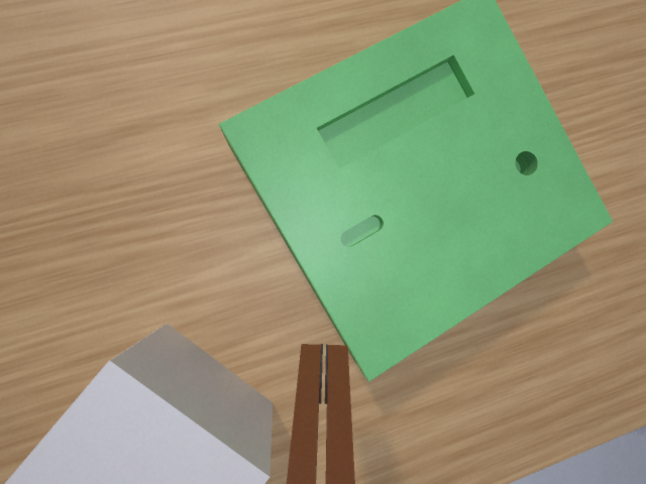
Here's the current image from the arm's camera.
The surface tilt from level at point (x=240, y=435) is 90°.
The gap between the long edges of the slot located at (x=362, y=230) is 0.8 centimeters.
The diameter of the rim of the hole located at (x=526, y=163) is 1.2 centimeters.
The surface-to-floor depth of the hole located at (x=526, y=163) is 1.2 centimeters.
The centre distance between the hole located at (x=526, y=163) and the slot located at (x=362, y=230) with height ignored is 9.2 centimeters.
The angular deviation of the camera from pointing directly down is 8°.
